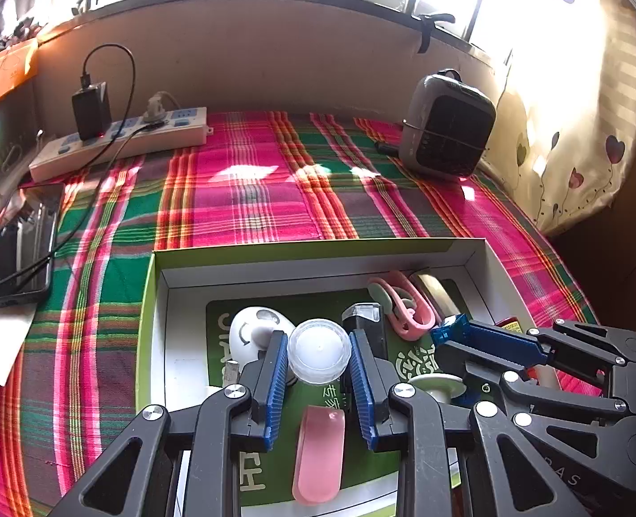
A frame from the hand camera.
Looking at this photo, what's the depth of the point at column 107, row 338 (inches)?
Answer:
4.9
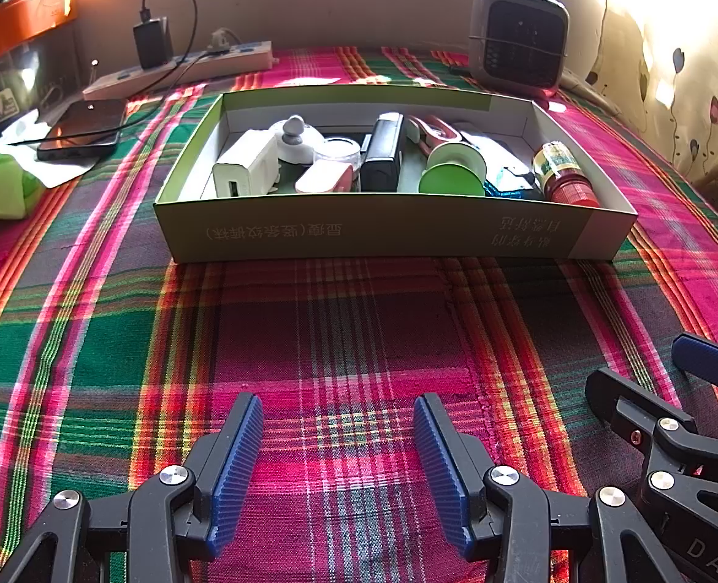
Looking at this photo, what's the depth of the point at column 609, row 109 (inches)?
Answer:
16.7
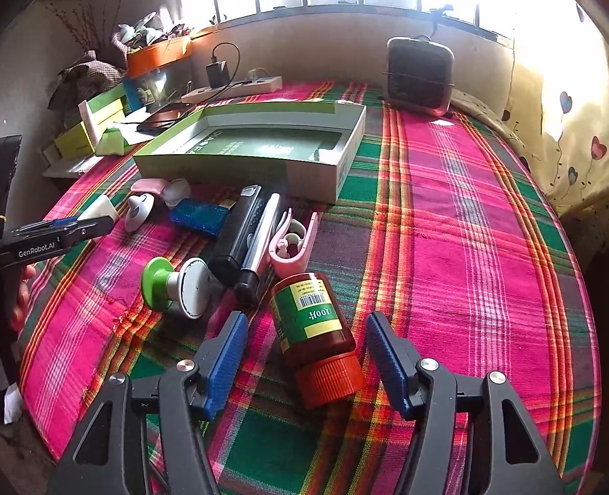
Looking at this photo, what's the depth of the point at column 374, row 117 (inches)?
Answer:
12.5
